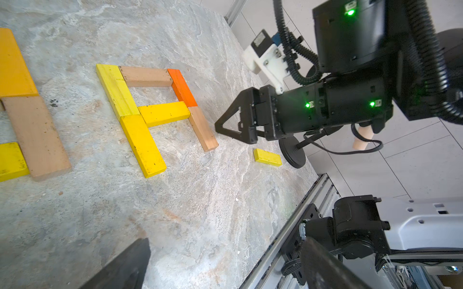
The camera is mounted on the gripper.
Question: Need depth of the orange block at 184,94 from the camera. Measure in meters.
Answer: 0.324 meters

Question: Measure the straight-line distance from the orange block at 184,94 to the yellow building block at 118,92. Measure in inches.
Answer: 4.5 inches

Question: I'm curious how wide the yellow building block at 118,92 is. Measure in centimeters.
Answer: 3.2 centimeters

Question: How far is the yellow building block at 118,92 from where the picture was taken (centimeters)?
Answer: 24.5 centimeters

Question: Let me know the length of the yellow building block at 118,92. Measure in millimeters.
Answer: 88 millimeters

